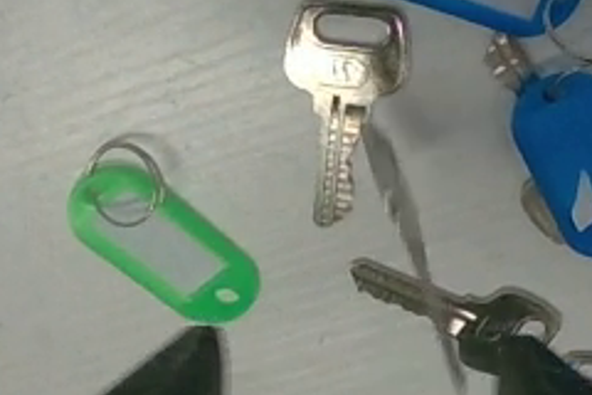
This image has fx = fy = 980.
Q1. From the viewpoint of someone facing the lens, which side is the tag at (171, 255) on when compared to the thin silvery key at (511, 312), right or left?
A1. right

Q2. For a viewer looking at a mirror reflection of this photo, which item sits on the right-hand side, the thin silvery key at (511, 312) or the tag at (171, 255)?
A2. the tag

